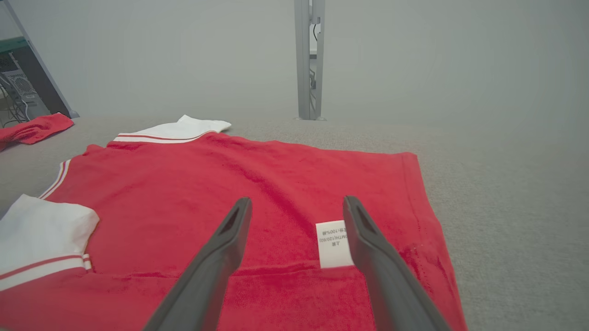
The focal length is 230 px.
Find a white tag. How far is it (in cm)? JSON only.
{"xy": [332, 235], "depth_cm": 15.4}
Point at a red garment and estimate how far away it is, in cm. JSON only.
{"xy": [162, 190], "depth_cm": 24.4}
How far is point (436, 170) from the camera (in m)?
0.26
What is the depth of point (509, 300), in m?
0.15
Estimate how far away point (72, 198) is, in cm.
23.9
